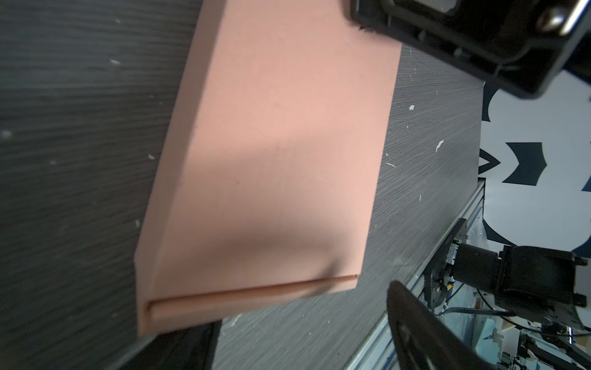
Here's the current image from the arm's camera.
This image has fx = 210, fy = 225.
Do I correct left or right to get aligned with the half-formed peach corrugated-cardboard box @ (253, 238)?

left

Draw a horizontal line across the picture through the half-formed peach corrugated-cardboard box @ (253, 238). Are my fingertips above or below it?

below

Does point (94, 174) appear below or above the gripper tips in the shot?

above

